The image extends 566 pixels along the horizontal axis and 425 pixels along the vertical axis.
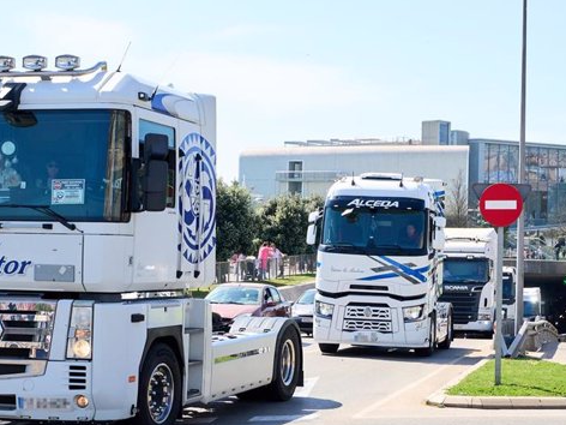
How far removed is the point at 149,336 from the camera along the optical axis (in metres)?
10.4

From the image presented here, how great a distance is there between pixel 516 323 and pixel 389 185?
6.09 m

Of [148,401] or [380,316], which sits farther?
[380,316]

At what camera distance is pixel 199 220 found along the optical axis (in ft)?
38.6

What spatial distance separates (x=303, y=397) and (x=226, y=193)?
3176 centimetres

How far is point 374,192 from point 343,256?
141 cm

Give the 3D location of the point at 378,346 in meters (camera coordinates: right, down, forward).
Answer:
(1.92, 2.70, 22.58)

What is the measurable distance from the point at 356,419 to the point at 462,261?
20.2 metres

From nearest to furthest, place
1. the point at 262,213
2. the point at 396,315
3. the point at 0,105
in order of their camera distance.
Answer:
the point at 0,105, the point at 396,315, the point at 262,213

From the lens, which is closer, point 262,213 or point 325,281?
point 325,281

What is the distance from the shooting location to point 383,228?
21.8 m

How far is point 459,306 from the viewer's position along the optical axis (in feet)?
104

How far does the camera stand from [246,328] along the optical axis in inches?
541

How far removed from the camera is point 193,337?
11.6 meters

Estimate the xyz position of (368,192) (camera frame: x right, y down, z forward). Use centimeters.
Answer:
(169, -39, 2199)

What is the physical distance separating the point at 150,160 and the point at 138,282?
117 centimetres

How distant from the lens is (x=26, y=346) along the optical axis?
9910 mm

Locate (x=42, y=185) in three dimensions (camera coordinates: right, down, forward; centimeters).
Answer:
(-219, -25, 1009)

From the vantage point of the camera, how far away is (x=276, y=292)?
27208mm

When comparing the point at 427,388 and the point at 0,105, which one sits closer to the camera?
the point at 0,105

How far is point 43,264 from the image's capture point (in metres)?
9.98

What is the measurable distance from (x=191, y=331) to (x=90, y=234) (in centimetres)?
204

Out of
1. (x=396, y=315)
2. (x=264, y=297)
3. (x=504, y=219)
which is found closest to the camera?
(x=504, y=219)
